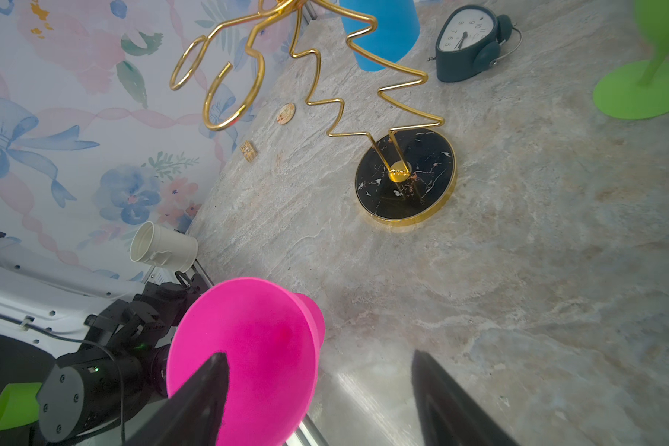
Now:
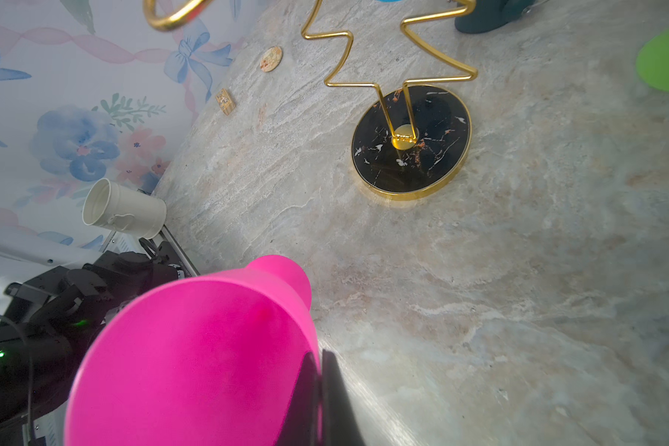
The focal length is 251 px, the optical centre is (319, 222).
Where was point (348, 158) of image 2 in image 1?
[352, 192]
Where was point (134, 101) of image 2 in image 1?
[174, 156]
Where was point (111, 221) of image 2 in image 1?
[153, 257]
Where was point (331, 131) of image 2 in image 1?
[338, 170]
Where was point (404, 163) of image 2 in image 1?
[400, 193]
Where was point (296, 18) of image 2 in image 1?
[306, 79]
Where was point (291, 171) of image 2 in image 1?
[305, 206]
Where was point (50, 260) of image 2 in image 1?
[109, 293]
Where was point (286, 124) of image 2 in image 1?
[300, 167]
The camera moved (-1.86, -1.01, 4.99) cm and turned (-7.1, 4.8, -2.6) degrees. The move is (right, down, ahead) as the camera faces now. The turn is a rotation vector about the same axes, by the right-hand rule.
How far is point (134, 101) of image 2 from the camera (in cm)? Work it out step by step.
In image 1: (174, 156)
Lens distortion: small
Corrected for the turn = (174, 156) rotated by (7.1, -4.8, 2.6) degrees = (141, 109)
Disparity in y = 109 - 101 = 8 px, too small to triangulate
Estimated depth ≈ 55.7 cm
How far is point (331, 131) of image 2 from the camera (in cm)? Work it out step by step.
In image 1: (338, 170)
Lens distortion: small
Corrected for the turn = (338, 170) rotated by (7.1, -4.8, 2.6) degrees = (320, 137)
Disparity in x = 320 - 331 = -11 px
Pixels from centre = 320 - 319 = 1 px
Depth = (focal length * move right - pixels from centre * move ahead) / disparity = (251 * (-1.86) - 1 * 4.99) / (-11) = (-466.86 - 4.99) / (-11) = -471.85 / (-11) = 42.9 cm
